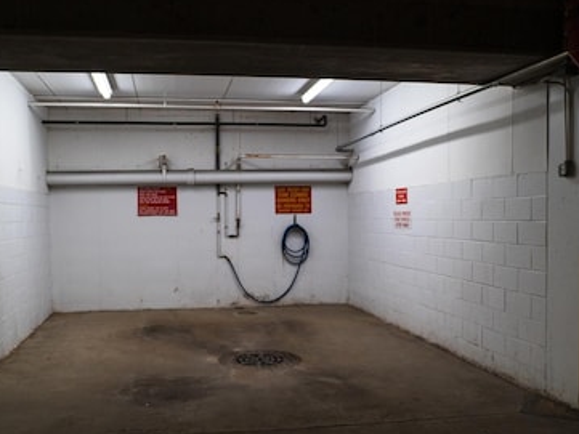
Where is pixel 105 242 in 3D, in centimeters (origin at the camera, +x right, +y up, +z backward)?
(-301, -42, -843)

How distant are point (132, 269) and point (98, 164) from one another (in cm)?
179

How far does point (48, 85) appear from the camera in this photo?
688cm

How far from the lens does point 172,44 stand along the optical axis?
344 cm

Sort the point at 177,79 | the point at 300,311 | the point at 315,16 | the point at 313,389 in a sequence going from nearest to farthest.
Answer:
the point at 315,16
the point at 313,389
the point at 177,79
the point at 300,311

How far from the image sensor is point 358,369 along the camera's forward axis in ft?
17.2

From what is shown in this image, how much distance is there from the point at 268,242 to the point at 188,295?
1619 mm

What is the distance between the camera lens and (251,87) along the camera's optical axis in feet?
23.9

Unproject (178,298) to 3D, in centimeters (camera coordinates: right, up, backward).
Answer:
(-186, -137, -868)

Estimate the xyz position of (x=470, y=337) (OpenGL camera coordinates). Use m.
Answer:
(1.89, -1.26, -5.49)

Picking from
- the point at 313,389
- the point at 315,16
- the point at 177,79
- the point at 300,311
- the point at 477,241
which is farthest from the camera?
the point at 300,311

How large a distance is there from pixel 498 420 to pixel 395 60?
2762 mm

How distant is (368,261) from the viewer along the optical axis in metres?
8.32

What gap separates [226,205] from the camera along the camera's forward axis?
8.78m

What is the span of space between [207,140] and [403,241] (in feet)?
12.2

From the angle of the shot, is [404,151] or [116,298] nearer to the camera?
[404,151]

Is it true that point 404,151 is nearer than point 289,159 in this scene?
Yes

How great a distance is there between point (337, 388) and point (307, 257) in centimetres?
450

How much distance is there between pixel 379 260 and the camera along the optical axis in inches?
310

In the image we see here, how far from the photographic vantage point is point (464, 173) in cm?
565

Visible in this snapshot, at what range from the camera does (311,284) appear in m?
9.08

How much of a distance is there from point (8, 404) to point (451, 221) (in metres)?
4.70

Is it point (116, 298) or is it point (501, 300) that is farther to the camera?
point (116, 298)
